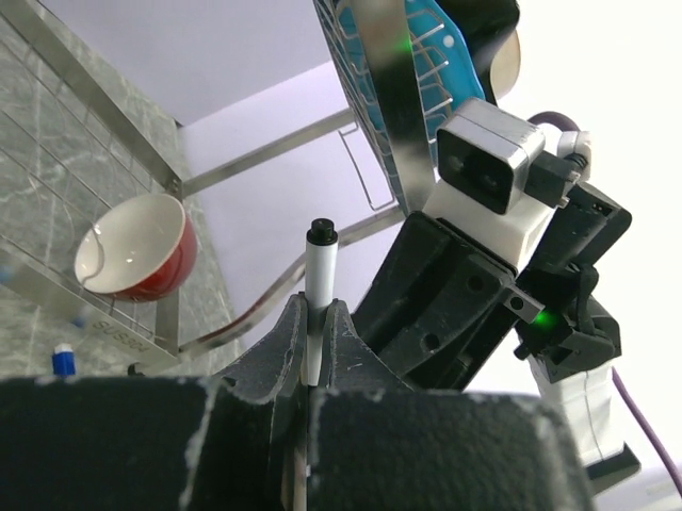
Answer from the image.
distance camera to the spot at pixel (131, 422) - 32 mm
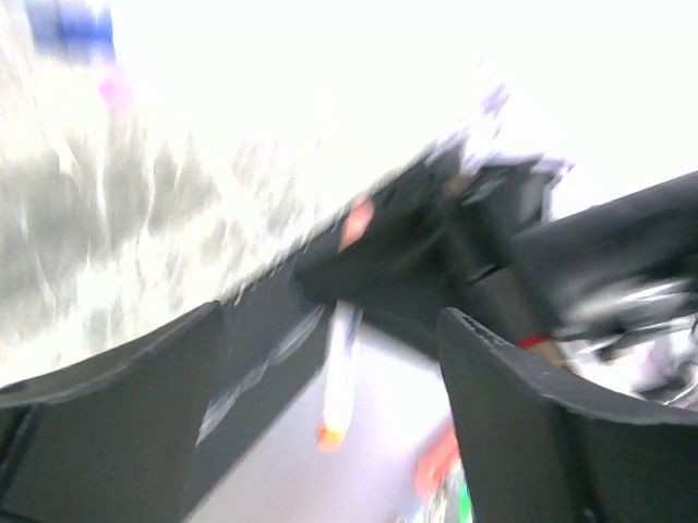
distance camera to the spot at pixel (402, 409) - 539 mm
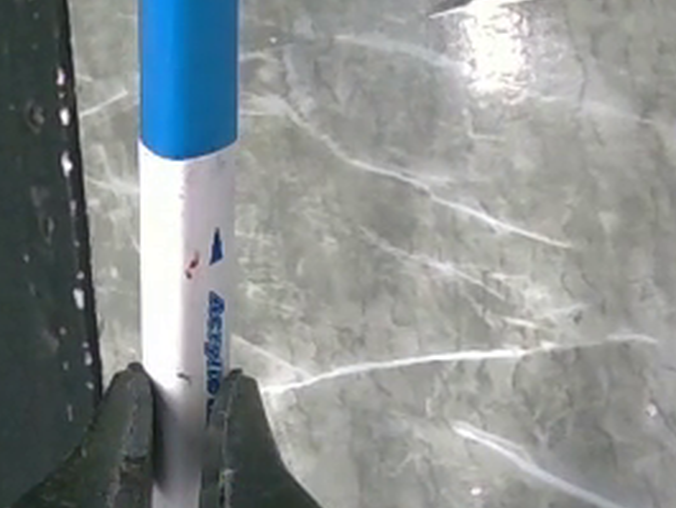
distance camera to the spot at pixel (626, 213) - 223 mm
